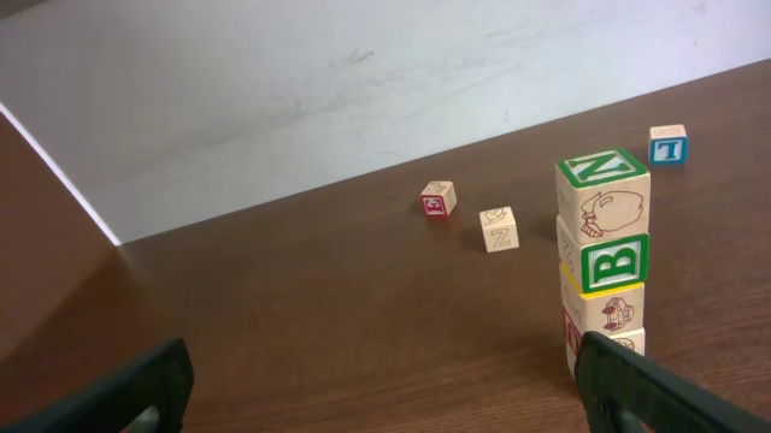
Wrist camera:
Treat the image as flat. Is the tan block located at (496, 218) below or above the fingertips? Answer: above
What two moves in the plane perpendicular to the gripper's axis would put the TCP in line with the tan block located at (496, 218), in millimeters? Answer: right 105 millimeters; down 92 millimeters
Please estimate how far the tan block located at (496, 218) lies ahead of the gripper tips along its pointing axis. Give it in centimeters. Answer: 26.2 centimeters
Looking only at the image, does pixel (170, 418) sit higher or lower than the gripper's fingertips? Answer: lower
